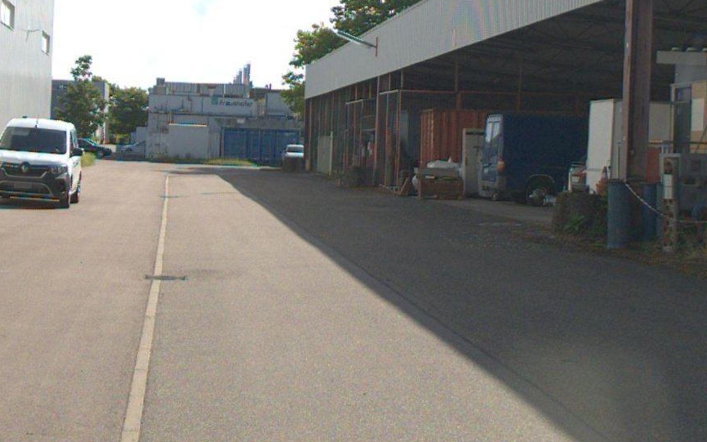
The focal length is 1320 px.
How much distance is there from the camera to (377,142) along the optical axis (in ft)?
158

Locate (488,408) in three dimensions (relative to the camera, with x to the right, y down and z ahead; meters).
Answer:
(0.78, 1.03, 7.87)

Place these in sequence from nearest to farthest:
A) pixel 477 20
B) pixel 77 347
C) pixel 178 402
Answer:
pixel 178 402 < pixel 77 347 < pixel 477 20

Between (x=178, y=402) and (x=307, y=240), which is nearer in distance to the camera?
(x=178, y=402)

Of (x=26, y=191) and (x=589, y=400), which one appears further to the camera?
(x=26, y=191)

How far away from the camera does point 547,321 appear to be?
464 inches

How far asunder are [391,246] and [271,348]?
1009 cm

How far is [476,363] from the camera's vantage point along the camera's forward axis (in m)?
9.37

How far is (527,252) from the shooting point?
755 inches

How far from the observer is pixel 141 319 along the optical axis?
11.6 metres

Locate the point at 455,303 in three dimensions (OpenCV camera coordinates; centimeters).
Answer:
(97, 75, 1295)

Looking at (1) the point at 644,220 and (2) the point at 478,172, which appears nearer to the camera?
(1) the point at 644,220

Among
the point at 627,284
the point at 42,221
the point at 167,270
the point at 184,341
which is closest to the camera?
the point at 184,341

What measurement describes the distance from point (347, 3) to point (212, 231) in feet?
190

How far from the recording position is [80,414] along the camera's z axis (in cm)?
732

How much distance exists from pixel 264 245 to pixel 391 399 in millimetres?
11968

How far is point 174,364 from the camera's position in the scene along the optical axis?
930 cm

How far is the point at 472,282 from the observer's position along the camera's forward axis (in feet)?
49.3

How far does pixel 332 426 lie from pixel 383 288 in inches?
271

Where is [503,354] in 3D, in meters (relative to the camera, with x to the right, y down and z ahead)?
(1.09, 0.93, 9.90)

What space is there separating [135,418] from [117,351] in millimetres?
2378

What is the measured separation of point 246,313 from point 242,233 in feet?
34.7

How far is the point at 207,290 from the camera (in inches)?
557
